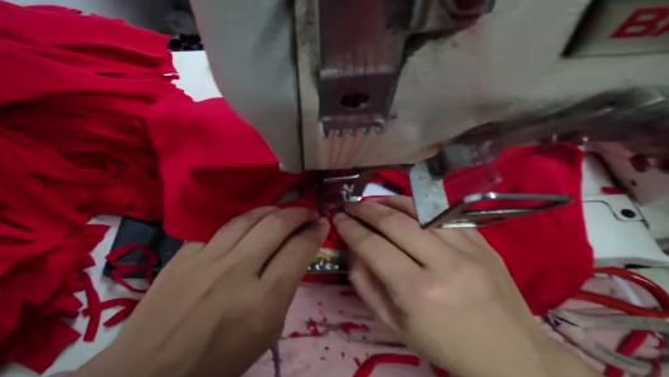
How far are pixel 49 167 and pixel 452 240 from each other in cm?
32.0

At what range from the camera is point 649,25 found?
9.2 centimetres

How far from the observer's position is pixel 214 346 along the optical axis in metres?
0.173

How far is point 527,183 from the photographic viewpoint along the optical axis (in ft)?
0.874

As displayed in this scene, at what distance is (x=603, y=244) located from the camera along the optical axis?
260mm

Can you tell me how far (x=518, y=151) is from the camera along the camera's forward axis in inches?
11.10

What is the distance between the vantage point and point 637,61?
104 millimetres

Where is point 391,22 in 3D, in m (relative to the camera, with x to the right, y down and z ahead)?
(0.012, -0.048, 0.084)

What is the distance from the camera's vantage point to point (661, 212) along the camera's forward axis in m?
0.274

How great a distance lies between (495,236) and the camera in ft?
0.814

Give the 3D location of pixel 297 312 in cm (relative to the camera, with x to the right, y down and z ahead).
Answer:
(-2.9, 12.6, 30.8)

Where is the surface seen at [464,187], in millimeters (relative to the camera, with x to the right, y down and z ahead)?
(83, -1, 261)

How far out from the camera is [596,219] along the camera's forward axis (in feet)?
0.890
